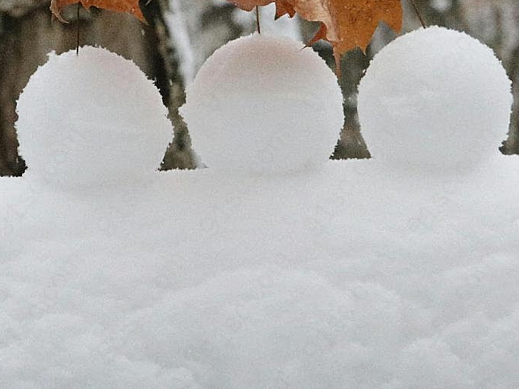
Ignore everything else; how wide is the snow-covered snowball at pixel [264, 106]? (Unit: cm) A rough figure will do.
Approximately 7 cm.
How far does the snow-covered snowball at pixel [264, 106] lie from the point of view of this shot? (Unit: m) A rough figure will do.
The depth is 0.49 m.
